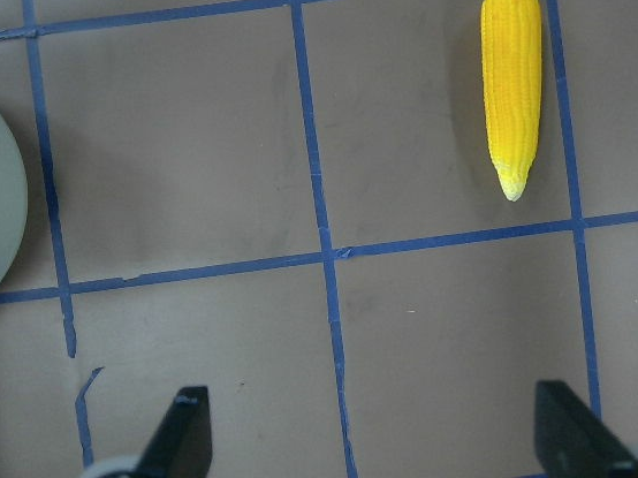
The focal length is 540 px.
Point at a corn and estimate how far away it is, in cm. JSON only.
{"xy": [509, 12], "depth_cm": 44.8}
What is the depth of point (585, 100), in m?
0.496
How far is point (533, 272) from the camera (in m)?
0.500
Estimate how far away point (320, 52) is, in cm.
48.9
